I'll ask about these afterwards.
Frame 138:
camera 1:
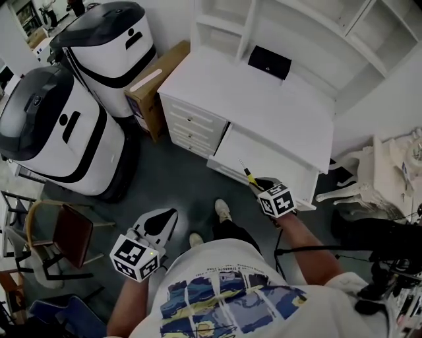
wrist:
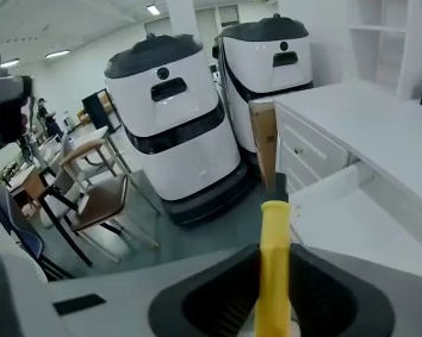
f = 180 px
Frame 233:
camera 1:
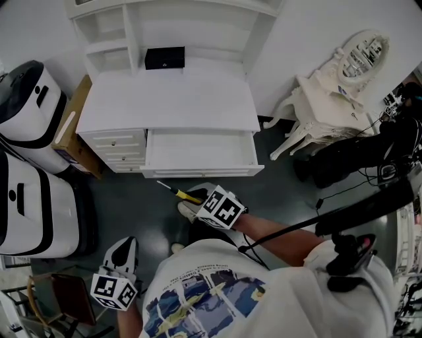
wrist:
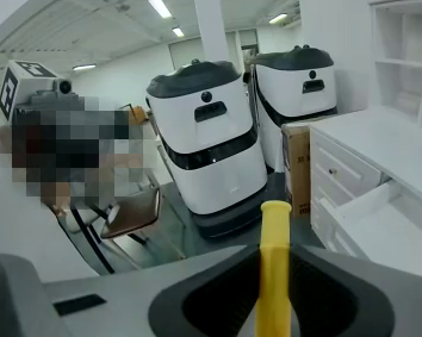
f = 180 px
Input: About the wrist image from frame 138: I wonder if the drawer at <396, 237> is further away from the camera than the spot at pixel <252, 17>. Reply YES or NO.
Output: NO
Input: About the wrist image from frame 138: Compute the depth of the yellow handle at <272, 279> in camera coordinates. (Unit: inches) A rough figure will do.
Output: 4 inches
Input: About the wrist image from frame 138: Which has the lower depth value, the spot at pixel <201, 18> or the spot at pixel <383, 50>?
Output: the spot at pixel <383, 50>
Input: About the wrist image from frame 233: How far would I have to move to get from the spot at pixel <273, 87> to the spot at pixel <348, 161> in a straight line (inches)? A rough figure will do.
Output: 28 inches
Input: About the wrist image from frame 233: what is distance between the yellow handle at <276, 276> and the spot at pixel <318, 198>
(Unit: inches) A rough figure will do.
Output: 32 inches
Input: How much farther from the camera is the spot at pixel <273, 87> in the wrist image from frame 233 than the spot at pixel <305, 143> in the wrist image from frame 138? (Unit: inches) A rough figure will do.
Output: 20 inches
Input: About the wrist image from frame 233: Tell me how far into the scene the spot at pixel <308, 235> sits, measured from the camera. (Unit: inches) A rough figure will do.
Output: 38 inches
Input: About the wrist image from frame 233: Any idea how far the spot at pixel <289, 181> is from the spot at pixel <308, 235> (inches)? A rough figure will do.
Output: 15 inches
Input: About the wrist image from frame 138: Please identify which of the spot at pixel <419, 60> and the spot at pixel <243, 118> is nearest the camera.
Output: the spot at pixel <419, 60>
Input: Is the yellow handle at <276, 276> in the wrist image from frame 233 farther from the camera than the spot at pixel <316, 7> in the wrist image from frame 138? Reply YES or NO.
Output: NO
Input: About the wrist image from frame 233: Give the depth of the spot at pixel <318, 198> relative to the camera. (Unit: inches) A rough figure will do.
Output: 29 inches
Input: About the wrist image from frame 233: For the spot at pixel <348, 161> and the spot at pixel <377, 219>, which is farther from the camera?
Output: the spot at pixel <348, 161>
